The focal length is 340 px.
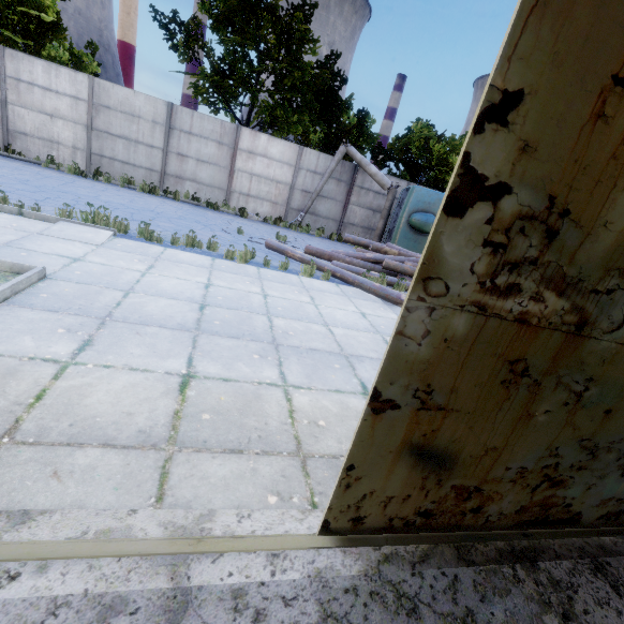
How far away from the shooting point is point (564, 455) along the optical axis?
220 cm

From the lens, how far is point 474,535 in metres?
2.30

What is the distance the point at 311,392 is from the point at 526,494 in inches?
81.6

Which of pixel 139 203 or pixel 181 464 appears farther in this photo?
pixel 139 203

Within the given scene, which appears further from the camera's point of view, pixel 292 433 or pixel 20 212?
pixel 20 212

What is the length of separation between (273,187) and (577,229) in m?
16.7

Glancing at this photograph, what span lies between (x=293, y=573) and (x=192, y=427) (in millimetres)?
1373

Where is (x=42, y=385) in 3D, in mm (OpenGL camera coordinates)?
(-2149, -591, -2769)

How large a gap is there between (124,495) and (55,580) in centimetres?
56

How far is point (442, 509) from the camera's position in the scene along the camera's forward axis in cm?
216

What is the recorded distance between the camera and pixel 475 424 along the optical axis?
191 cm

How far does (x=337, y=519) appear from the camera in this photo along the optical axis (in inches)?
78.0

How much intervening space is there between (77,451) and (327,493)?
5.66 ft

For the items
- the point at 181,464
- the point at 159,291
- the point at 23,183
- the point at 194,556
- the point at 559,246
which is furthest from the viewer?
the point at 23,183

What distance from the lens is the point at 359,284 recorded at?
28.5ft

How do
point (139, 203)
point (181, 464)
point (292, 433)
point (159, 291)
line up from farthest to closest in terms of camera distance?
point (139, 203) > point (159, 291) > point (292, 433) > point (181, 464)

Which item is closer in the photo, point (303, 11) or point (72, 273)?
point (72, 273)

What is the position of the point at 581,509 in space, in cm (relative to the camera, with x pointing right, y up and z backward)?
(205, -151, -251)

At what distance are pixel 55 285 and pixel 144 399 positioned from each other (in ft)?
8.75

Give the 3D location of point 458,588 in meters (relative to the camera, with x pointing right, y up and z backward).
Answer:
(0.86, -1.62, -1.94)

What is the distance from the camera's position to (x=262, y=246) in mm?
10829

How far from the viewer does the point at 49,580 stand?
1.51m

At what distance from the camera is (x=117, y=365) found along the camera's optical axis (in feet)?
10.7
